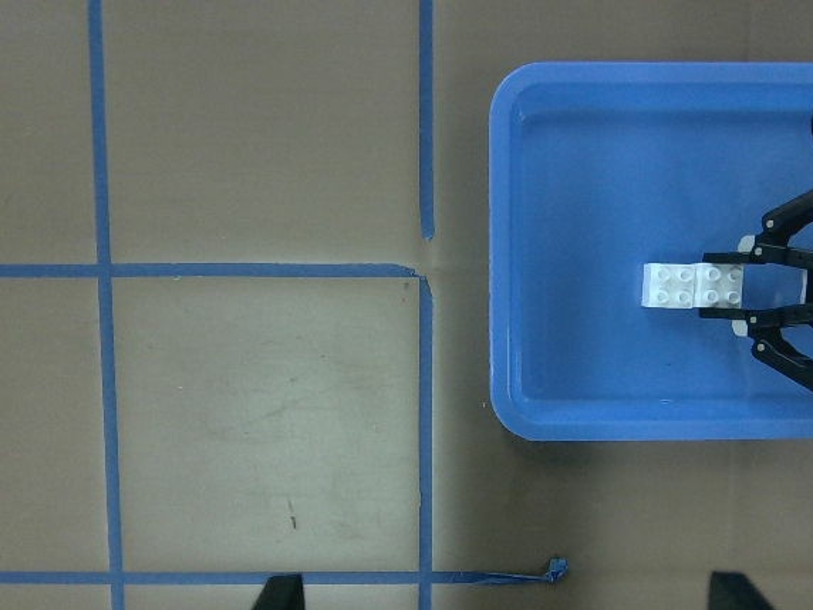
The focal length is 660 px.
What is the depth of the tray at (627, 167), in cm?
46.4
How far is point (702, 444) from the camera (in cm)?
51.2
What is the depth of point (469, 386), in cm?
50.5
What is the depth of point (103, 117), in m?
0.484
